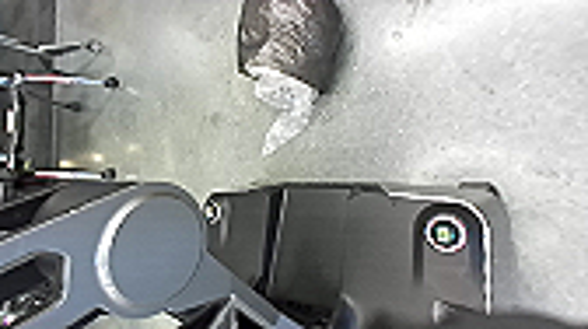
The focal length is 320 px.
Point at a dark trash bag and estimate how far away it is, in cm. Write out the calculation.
Location: (292, 33)
Endpoints: (239, 45), (337, 45)
Size in pixels = 337 - 239 = 98 px
True size ~ 26.6 cm
Depth = focal length * true size / size in pixels = 320 * 26.6 / 98 = 86.9 cm
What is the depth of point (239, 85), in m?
1.149
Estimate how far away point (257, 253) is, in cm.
70.1
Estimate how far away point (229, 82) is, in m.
1.182
